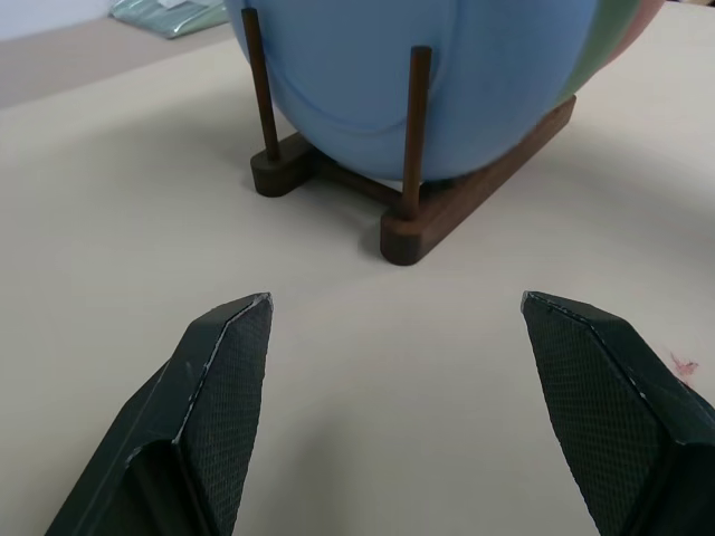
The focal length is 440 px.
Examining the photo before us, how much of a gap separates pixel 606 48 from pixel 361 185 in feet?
0.433

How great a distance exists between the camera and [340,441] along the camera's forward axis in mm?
138

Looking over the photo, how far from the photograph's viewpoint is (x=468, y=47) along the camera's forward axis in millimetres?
153

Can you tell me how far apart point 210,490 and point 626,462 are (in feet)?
0.202

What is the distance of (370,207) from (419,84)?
0.095 m

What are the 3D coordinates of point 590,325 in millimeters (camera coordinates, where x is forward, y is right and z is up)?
(76, 40, -10)

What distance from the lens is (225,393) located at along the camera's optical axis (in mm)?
71

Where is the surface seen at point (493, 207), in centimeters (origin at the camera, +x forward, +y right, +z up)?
(25.1, 7.7, 3.6)

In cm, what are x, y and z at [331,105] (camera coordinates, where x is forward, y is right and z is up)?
(21.3, -1.3, 8.0)

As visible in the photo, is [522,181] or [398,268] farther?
[522,181]

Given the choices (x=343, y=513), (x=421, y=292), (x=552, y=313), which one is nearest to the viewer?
(x=552, y=313)

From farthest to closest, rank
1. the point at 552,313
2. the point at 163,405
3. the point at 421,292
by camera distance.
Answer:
the point at 421,292 → the point at 552,313 → the point at 163,405

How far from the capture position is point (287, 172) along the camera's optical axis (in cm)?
25.8

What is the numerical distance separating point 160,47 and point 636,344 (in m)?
0.540

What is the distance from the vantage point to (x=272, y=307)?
106 millimetres

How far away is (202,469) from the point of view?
0.203 ft

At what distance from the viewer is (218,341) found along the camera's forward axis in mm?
72

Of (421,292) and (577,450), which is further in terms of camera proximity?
(421,292)

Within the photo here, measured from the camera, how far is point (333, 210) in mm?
252

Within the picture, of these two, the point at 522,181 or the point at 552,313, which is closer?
the point at 552,313

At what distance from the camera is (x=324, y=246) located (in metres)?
0.229
